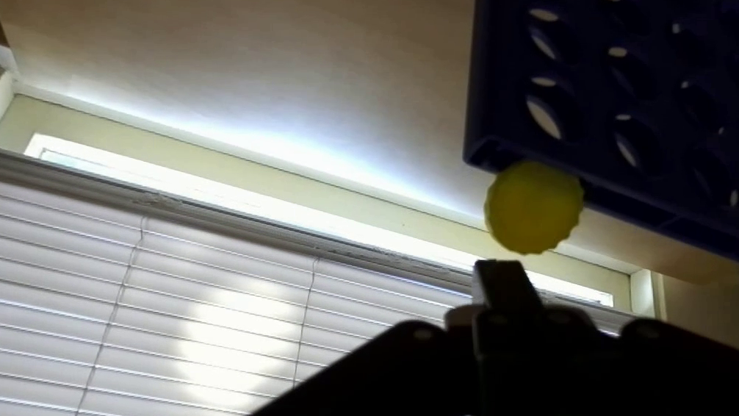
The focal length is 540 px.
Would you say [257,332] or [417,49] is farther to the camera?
[257,332]

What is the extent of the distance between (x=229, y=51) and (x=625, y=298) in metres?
0.661

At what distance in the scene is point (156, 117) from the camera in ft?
2.001

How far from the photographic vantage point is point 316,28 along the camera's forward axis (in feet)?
1.488

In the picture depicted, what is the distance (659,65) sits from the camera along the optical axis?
19.9 centimetres

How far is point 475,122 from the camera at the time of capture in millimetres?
157

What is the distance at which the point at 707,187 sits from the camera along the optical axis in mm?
185

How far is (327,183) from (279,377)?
0.258 metres

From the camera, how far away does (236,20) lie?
462 millimetres

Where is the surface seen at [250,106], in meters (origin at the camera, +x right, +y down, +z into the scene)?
(-0.122, -0.104, 0.567)

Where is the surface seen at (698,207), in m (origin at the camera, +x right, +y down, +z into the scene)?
(0.111, 0.000, 0.175)

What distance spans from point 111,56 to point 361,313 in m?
0.369

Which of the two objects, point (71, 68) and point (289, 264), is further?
point (289, 264)

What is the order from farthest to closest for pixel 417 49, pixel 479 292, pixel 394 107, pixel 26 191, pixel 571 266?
pixel 571 266, pixel 26 191, pixel 394 107, pixel 417 49, pixel 479 292

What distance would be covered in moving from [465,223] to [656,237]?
24.8cm

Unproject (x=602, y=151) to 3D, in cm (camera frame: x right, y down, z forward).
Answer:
(7.4, -1.8, 16.7)

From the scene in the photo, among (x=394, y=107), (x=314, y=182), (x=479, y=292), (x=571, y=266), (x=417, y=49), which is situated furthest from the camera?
(x=571, y=266)

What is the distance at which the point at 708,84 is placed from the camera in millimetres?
209

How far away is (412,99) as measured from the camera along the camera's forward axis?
0.514 m

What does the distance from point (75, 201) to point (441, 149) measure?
15.27 inches

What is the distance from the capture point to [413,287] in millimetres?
670

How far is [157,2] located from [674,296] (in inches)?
29.93

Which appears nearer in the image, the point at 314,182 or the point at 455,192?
the point at 455,192
